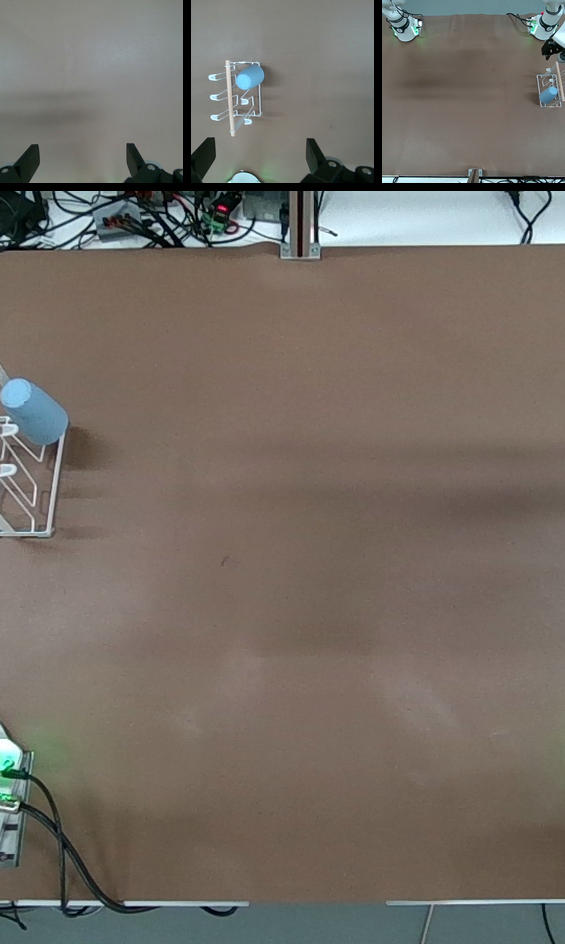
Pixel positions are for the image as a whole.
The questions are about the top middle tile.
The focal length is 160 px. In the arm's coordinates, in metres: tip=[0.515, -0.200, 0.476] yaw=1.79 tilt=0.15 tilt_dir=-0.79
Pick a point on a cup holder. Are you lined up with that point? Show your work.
Cup holder: at (229, 99)
Where the gripper would land: (282, 84)
Error right in the image: about -0.159 m
Error up in the image: about -0.025 m
Image right, in the arm's axes = (cos(yaw), sin(yaw)) = (cos(1.79), sin(1.79)) = (-0.217, 0.976)
Image up, in the arm's axes = (-sin(yaw), cos(yaw)) = (-0.976, -0.217)
Move = error right * image right + error up * image up = -0.159 * (-0.217, 0.976) + (-0.025) * (-0.976, -0.217) = (0.059, -0.150) m
Goal = tip + move = (0.515, -0.200) + (0.059, -0.150) = (0.574, -0.350) m
Length of the move = sqrt(0.059^2 + (-0.150)^2) = 0.161 m
Lined up (within 0.02 m)? 0.161 >= 0.02, so no
